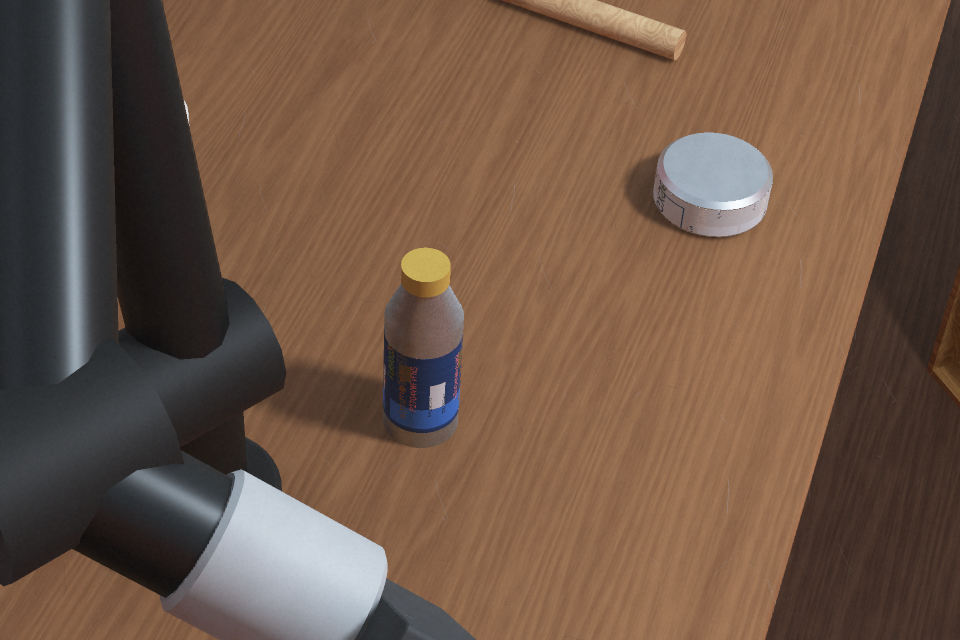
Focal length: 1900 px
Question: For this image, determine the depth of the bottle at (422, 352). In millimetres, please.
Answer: 1169

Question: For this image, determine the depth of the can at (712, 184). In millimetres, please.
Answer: 1375

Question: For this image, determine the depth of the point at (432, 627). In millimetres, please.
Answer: 787

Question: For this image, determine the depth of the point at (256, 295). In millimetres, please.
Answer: 1324

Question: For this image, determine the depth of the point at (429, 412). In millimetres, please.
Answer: 1210

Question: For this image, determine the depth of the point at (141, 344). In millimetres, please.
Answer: 1044

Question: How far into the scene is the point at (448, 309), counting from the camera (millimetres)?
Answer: 1162

